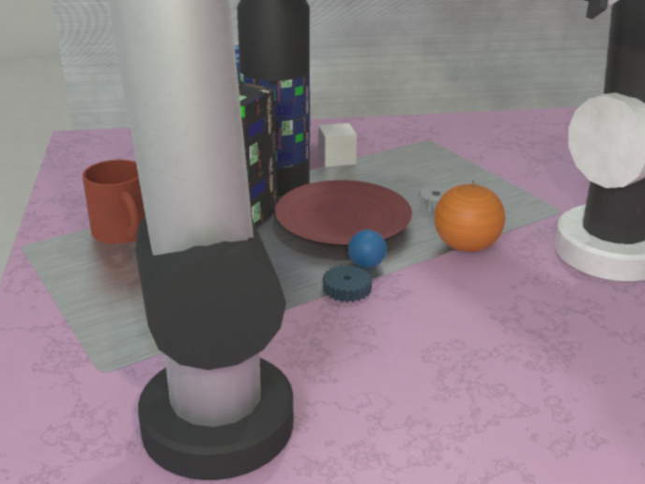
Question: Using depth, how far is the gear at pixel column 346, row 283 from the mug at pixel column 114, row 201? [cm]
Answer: 28.5 centimeters

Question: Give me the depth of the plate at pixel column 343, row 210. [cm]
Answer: 101.9 centimeters

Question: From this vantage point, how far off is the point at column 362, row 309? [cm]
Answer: 84.2 centimeters

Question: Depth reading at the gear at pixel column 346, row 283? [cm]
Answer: 85.8 centimeters

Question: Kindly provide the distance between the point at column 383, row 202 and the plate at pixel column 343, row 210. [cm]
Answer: 5.3 centimeters

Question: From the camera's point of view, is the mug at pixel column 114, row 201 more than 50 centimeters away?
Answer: yes

